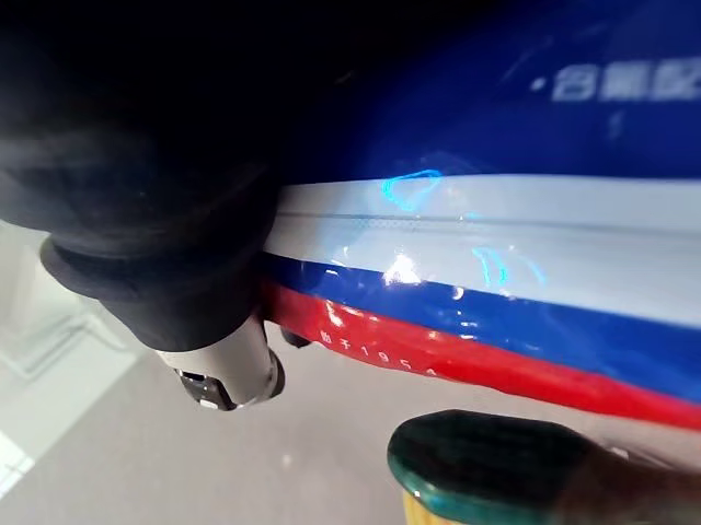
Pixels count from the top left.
The blue-white-red tube located at [493, 253] — depth?
[A] 12 cm [B] 7 cm
B
The blue-white-red tube located at [493, 253] to the point at [195, 288], how far?
[A] 8 cm [B] 14 cm [C] 23 cm [D] 39 cm
A
What is the Euclidean distance between the point at [668, 170] and the point at [412, 77]?
[A] 4 cm [B] 6 cm
B
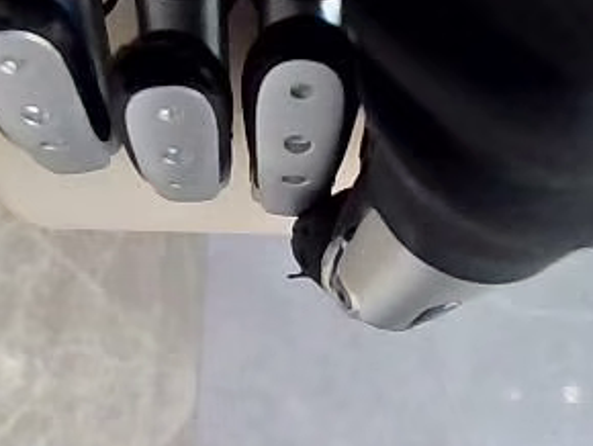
The point at [424, 289] — depth?
[A] 10 cm [B] 19 cm
A
The point at [138, 201] to the point at [268, 111], how far?
[A] 15 cm [B] 7 cm
B
What is the Euclidean distance between the point at [424, 70] and the point at [424, 289]?
[A] 2 cm [B] 5 cm [C] 3 cm
B
